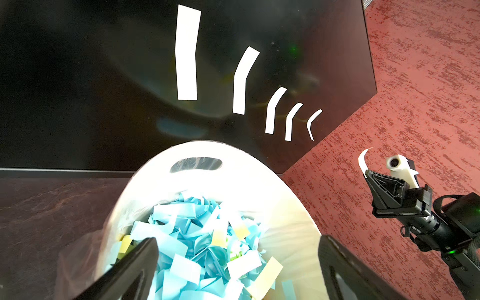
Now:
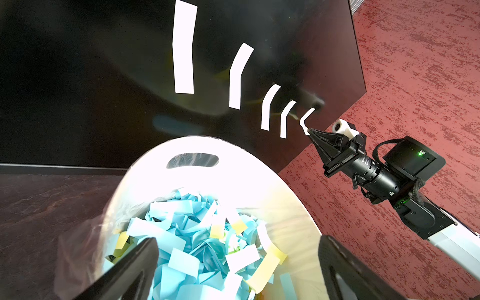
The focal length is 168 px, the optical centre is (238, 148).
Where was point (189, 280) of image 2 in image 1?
[190, 286]
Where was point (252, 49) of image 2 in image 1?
[257, 53]
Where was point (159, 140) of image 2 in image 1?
[162, 143]
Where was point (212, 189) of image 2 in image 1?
[216, 192]
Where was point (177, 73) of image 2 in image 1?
[180, 80]
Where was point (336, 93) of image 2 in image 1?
[345, 95]
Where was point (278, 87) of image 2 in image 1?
[284, 90]
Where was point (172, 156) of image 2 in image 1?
[175, 162]
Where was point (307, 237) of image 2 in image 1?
[311, 245]
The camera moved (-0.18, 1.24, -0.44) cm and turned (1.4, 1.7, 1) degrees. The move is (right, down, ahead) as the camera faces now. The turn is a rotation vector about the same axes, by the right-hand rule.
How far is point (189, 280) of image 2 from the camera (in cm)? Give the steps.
In image 1: (190, 286)
Lens distortion: small, but non-square pixels can throw off triangulation
Estimated depth: about 18.7 cm
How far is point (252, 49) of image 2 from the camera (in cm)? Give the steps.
In image 1: (257, 53)
Lens distortion: small, but non-square pixels can throw off triangulation
Estimated depth: about 20.8 cm
